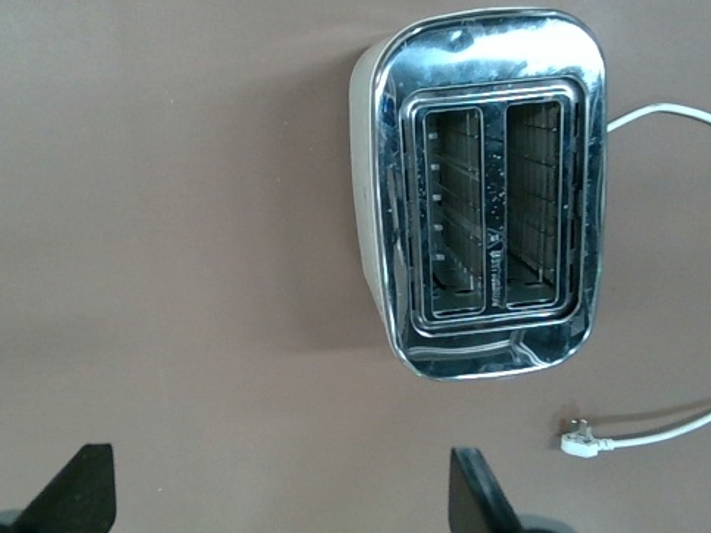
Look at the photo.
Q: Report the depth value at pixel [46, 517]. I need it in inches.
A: 4.4
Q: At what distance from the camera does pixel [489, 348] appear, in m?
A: 0.414
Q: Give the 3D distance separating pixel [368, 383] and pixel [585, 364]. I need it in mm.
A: 235
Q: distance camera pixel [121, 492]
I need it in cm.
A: 61.9
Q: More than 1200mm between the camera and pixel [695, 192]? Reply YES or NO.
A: NO
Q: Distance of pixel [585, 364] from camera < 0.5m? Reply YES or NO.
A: NO
